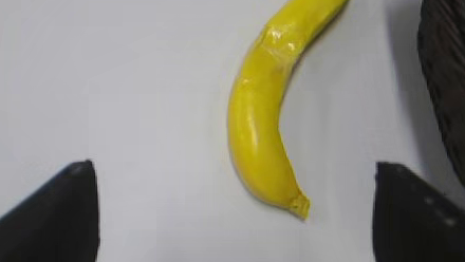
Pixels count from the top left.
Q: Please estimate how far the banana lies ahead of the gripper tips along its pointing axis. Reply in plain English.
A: Along the gripper's pointing direction, the banana lies ahead of the fingertips by 215 millimeters.
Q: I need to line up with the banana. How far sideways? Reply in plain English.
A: Laterally, the banana lies away from the gripper tips by 28 millimeters to the right.
